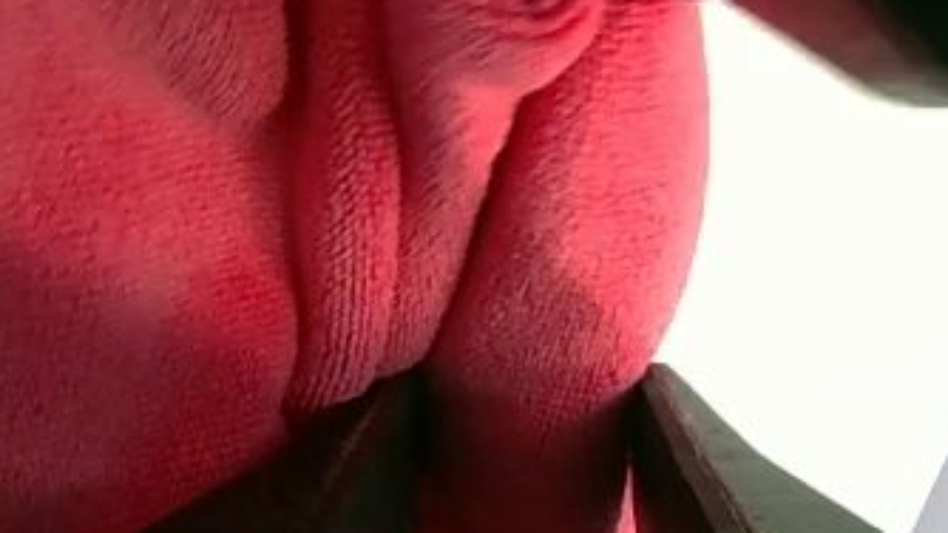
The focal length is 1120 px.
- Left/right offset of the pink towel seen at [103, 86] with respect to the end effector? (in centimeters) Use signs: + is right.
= -3.3
